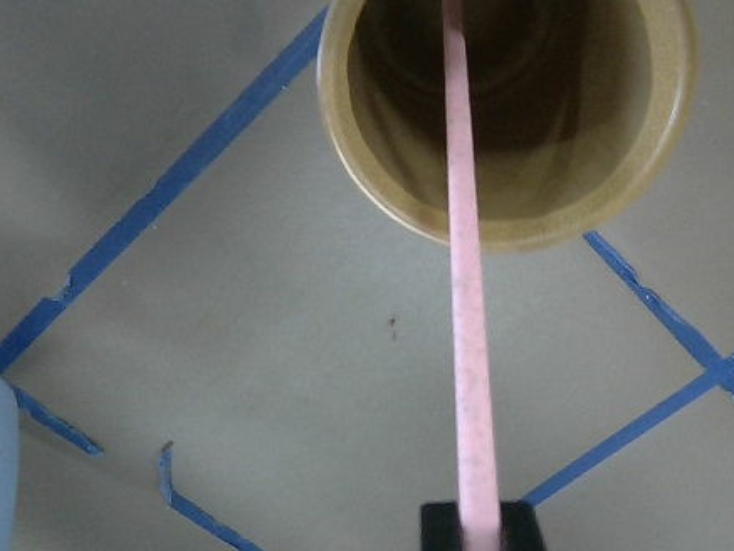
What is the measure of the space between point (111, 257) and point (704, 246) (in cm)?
25.2

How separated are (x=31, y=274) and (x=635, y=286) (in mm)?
259

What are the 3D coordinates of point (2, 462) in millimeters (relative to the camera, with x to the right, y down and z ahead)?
(-136, 70, 301)

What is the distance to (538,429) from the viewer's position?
1.230 feet

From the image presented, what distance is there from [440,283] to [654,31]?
0.179 metres

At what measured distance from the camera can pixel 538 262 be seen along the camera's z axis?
0.330m

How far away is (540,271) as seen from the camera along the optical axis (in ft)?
1.089

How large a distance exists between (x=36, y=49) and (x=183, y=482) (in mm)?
214

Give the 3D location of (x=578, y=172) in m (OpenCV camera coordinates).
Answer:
(0.055, -0.027, 0.197)

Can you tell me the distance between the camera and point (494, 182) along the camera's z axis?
0.702ft

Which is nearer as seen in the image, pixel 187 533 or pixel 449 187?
pixel 449 187

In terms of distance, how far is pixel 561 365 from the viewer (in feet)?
1.168

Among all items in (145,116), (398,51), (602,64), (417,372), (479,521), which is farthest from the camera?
(417,372)

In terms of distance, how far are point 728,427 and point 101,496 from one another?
0.313m

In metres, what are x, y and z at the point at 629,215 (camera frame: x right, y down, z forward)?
(0.110, -0.025, 0.318)

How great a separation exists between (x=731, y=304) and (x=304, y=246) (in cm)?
19.2

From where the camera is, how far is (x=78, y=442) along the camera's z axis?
0.382m

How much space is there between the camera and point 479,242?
17.9 centimetres

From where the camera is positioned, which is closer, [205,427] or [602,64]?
[602,64]

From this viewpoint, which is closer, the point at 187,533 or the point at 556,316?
the point at 556,316

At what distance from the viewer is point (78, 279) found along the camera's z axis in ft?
1.111

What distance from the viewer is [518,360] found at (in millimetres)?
355

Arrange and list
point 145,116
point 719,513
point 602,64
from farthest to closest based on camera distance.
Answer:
point 719,513, point 145,116, point 602,64
